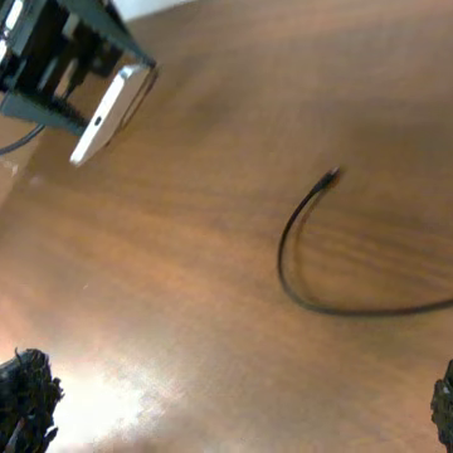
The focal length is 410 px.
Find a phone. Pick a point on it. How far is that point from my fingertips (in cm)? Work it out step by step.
Where the fingertips would meet: at (249, 375), depth ≈ 9.5 cm
Phone: at (110, 113), depth ≈ 25.5 cm
Ahead = object depth - fingertip depth = 25.5 - 9.5 = 16.0 cm
Right of the fingertips ≈ -8.8 cm
Down from the fingertips ≈ -10.4 cm
Total distance = √(ahead² + right² + down²) = √(16.0² + (-8.8)² + (-10.4)²) = 21.0 cm
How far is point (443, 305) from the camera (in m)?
0.277
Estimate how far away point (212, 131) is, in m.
0.537
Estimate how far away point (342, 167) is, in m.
0.382
